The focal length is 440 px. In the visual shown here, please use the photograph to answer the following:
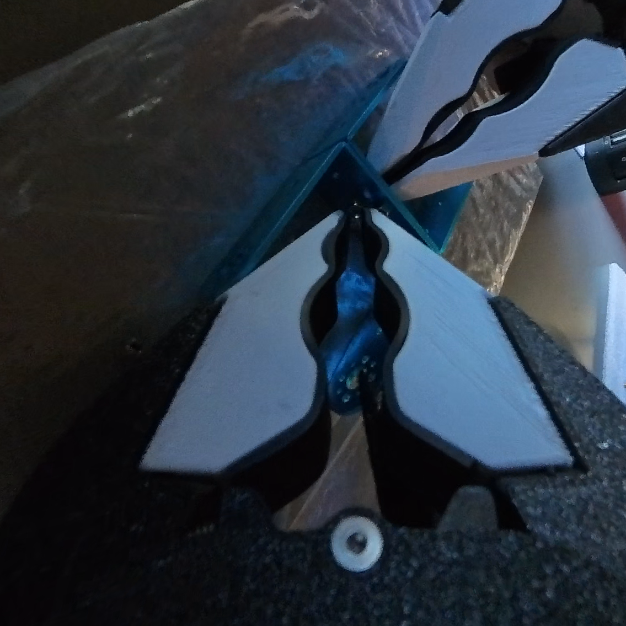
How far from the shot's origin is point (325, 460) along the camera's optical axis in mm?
82

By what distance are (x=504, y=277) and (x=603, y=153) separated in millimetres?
180

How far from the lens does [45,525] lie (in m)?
0.07

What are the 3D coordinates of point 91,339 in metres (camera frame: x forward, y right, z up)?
(0.115, -0.052, -0.005)

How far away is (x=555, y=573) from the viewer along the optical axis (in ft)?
0.16

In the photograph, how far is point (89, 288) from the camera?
4.54 inches

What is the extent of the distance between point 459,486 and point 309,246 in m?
0.07

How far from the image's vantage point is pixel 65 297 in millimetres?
112

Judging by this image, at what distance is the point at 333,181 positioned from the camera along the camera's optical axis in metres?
0.15

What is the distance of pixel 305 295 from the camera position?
0.10 meters

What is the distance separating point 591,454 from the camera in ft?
0.21

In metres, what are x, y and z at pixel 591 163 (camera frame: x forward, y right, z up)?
(0.316, 0.222, 0.120)

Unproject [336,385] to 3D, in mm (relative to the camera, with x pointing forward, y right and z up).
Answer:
(152, 9, -22)

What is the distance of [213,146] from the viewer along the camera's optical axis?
0.14 metres
